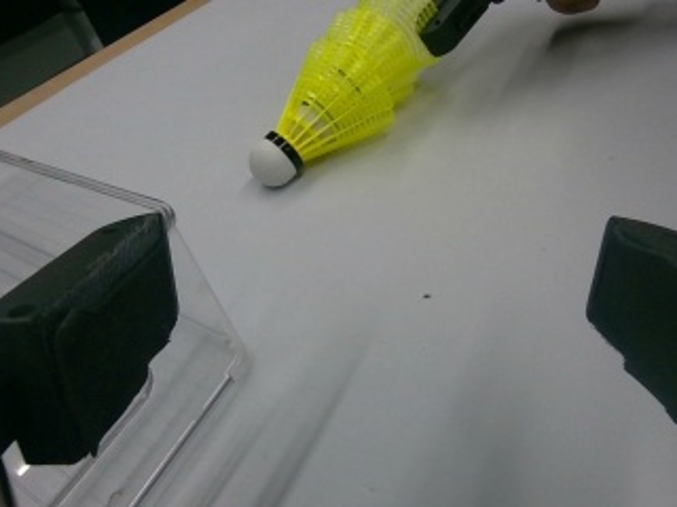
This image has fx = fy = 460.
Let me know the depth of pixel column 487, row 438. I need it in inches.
6 in
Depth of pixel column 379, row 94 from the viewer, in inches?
10 in
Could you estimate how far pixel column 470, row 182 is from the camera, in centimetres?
24 cm
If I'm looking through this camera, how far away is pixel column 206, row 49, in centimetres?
43 cm
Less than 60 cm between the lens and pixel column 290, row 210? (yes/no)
yes
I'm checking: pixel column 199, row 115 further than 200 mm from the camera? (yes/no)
yes
